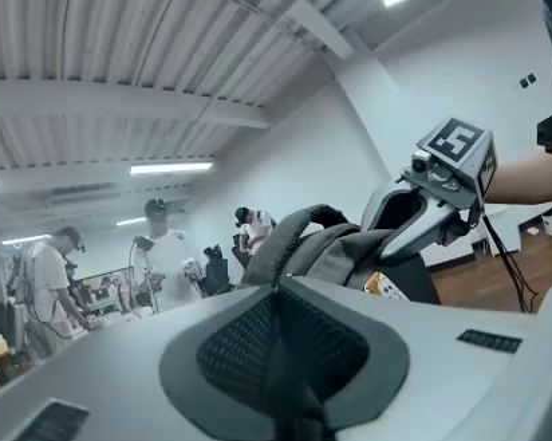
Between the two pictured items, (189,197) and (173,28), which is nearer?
(173,28)

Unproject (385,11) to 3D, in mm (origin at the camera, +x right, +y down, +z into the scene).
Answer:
(1391, -2491, 1473)

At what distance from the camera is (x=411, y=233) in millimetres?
191

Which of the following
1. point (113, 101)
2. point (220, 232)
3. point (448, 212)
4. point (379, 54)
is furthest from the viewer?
point (220, 232)

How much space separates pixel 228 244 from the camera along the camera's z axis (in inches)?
178.11

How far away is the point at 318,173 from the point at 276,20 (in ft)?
6.63

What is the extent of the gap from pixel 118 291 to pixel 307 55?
5.75 metres

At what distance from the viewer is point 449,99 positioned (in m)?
1.54

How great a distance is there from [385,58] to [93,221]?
6195 mm

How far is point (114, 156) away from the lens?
2.58 m

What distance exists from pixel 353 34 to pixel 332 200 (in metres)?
2.24

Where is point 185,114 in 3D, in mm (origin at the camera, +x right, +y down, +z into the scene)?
(-1060, -1186, 2001)

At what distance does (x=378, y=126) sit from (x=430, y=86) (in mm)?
803

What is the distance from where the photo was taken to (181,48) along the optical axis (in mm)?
1377

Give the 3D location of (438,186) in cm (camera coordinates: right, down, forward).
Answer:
(19.0, -3.1, 19.6)

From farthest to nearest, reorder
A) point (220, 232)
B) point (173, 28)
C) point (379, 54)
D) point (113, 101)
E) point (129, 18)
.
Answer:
point (220, 232) → point (379, 54) → point (113, 101) → point (173, 28) → point (129, 18)

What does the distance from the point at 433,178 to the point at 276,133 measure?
10.334 ft

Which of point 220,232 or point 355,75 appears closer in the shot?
point 355,75

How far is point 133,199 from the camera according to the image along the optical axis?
4099 mm

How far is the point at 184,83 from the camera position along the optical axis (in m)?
1.84

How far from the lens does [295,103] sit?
2650mm

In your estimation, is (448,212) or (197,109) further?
(197,109)

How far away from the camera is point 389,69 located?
179.2 centimetres
